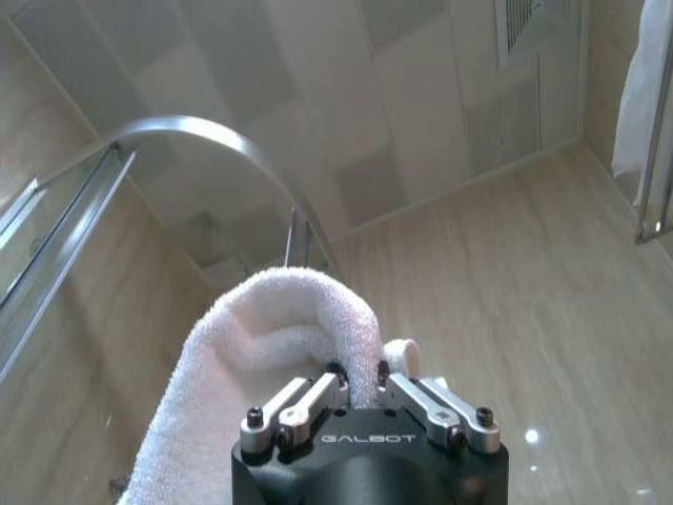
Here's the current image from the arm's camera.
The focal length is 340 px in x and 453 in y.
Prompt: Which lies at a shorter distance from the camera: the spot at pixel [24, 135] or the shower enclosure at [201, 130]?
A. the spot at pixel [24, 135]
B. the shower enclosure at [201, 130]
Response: B

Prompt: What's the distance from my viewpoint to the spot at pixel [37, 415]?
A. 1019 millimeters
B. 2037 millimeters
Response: A

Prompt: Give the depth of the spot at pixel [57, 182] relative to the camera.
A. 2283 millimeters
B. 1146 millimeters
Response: B

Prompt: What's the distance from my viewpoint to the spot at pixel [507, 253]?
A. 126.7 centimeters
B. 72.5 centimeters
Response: A

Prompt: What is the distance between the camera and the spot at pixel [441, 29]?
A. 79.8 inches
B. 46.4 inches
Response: B

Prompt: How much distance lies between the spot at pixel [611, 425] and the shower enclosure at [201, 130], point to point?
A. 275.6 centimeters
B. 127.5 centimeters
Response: B

